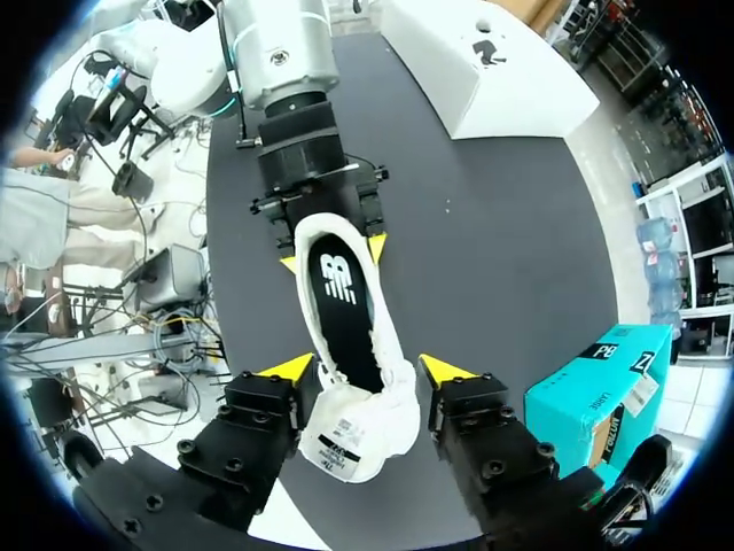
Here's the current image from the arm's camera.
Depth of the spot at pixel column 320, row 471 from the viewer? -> 26.8 cm
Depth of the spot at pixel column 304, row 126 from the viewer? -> 17.4 cm
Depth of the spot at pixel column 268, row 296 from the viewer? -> 30.0 cm
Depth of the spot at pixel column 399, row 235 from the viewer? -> 30.9 cm
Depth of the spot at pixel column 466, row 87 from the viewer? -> 22.7 cm
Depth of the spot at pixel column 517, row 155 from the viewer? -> 32.8 cm
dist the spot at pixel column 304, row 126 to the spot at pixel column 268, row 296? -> 21.4 cm
